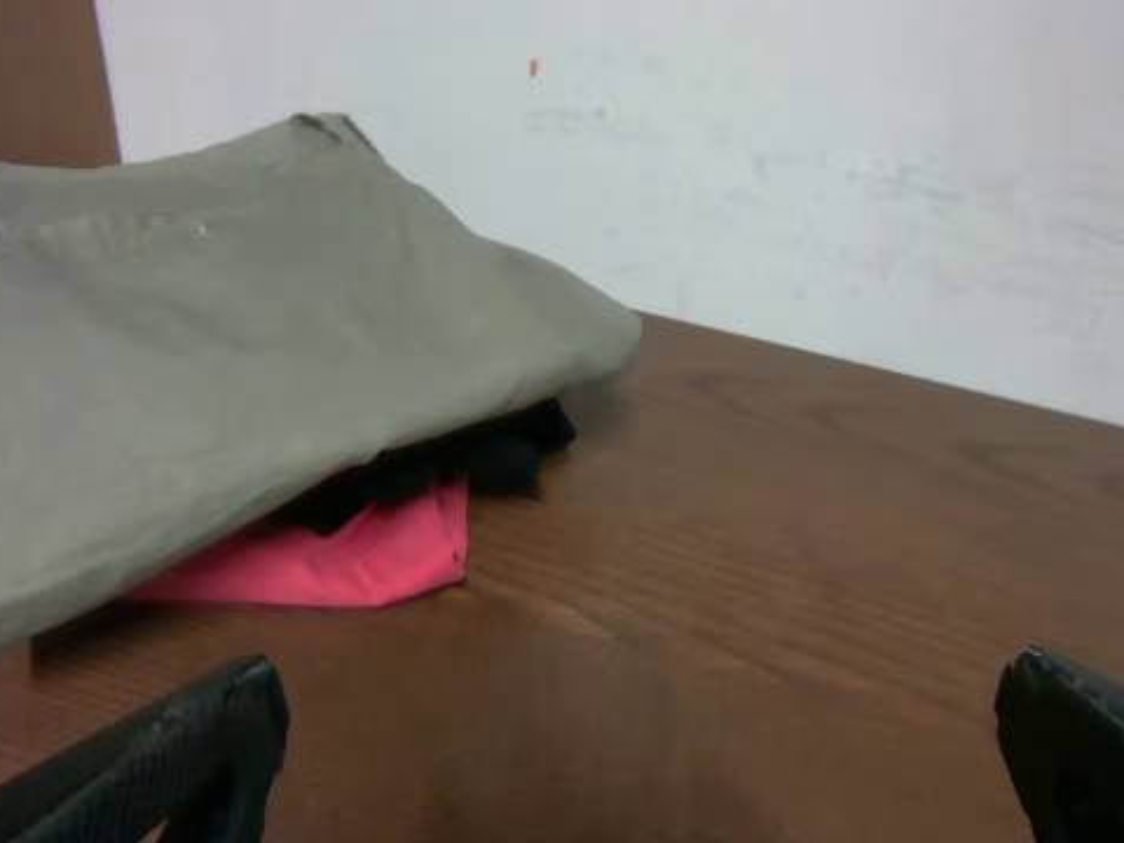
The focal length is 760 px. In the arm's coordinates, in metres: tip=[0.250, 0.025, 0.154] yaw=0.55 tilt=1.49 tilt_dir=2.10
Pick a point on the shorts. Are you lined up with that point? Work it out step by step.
Shorts: pixel (195, 352)
Going straight down, the gripper lands: below the image
Gap right in the image ≈ -0.156 m
Gap up in the image ≈ 0.195 m
Image right, in the arm's axes = (cos(yaw), sin(yaw)) = (cos(0.55), sin(0.55)) = (0.853, 0.523)
Image up, in the arm's axes = (-sin(yaw), cos(yaw)) = (-0.523, 0.853)
Move = gap right × image right + gap up × image up = -0.156 × (0.853, 0.523) + 0.195 × (-0.523, 0.853) = (-0.235, 0.085) m
Goal = tip + move = (0.250, 0.025) + (-0.235, 0.085) = (0.015, 0.110) m
Length of the move = √((-0.235)² + 0.085²) = 0.250 m
Lined up (within 0.02 m)? 0.250 ≥ 0.02, so no
